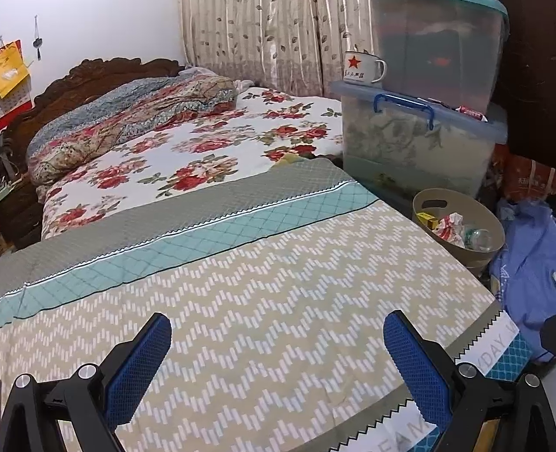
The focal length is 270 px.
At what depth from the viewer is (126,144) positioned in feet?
3.91

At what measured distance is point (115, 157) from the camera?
1.06m

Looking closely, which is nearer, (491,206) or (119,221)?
(119,221)

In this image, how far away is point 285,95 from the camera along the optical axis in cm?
151.0

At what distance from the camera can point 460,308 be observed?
27.3 centimetres

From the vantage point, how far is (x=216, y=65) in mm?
1811

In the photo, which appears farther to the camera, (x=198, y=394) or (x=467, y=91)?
(x=467, y=91)

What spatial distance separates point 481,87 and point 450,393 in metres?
0.66

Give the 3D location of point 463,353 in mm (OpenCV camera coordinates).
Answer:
(212, 141, 224)

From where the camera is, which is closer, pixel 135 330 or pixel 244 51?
pixel 135 330

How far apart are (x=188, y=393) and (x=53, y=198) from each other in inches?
41.90

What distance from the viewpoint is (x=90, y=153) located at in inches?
42.34

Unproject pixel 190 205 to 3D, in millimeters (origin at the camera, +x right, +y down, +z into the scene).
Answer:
(-172, -41, 506)

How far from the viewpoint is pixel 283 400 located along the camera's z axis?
0.21 meters

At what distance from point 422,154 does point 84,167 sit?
1387 mm

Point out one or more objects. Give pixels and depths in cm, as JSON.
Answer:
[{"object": "bed", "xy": [242, 299], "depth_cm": 31.0}]

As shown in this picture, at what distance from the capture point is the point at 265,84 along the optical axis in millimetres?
1647

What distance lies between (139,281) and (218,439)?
24.2cm
